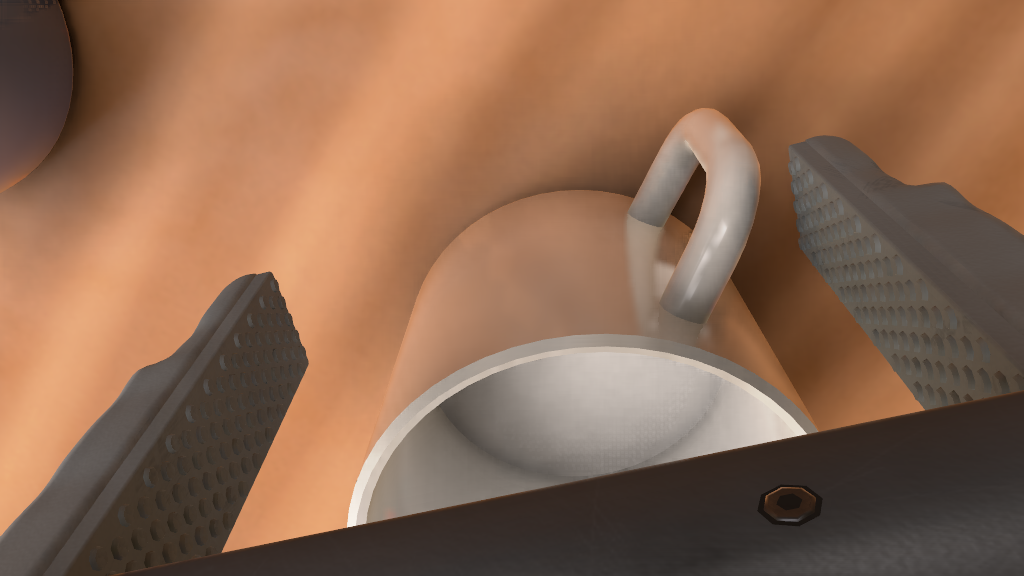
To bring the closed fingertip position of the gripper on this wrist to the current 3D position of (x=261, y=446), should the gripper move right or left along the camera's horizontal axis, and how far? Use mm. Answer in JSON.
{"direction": "left", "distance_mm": 52}

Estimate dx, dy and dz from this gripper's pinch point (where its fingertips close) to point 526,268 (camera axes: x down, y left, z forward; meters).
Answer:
(0.001, 0.001, 0.020)

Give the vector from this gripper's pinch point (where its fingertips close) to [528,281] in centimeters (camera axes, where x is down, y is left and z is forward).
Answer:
(0.4, 0.1, 1.2)

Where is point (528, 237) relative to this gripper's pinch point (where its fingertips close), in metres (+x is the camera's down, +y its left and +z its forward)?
(-0.007, 0.000, 0.039)

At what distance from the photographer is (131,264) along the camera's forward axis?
27.3 cm

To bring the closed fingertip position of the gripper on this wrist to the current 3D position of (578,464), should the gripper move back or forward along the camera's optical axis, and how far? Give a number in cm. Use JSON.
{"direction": "forward", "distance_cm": 10.9}

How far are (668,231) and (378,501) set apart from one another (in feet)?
0.344

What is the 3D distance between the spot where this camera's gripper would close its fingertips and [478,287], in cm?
2.6

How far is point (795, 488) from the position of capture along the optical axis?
0.068 metres

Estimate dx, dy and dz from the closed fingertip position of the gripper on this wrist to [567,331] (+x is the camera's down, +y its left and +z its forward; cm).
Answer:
(1.5, -0.6, -1.5)

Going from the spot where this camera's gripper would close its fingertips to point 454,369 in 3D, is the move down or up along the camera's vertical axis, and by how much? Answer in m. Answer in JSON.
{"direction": "down", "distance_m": 0.022}

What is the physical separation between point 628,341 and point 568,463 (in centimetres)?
13.6

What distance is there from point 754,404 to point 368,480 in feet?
0.392

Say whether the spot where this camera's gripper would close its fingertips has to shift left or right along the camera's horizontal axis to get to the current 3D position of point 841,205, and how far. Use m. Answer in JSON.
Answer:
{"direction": "right", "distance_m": 0.050}

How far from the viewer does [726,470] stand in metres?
0.072

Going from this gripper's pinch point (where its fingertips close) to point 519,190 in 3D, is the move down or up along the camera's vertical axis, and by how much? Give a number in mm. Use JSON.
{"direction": "up", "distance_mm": 23}

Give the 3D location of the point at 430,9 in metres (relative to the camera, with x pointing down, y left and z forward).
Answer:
(-0.077, 0.023, 0.240)

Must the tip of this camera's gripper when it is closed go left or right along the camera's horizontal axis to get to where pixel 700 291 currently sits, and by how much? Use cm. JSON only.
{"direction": "right", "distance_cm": 3.4}

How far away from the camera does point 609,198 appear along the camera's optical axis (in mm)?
250

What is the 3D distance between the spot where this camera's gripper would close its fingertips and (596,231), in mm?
42
